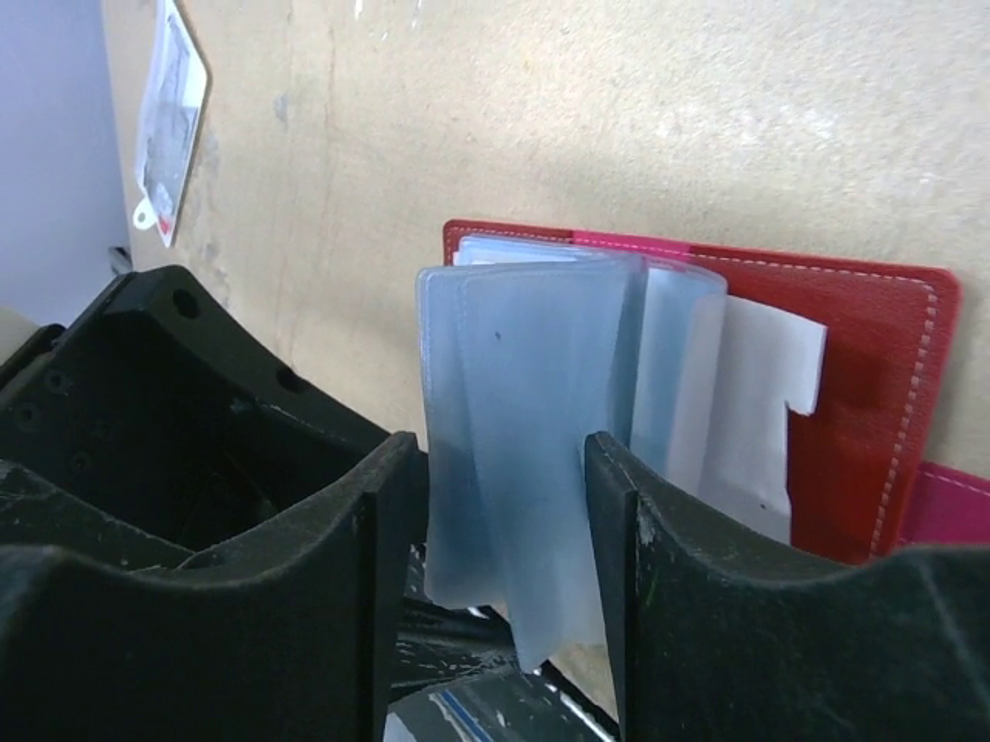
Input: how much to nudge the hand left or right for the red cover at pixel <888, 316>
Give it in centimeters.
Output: Right: 8.3 centimeters
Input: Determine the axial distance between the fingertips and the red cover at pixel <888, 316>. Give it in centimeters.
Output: 1.0 centimeters
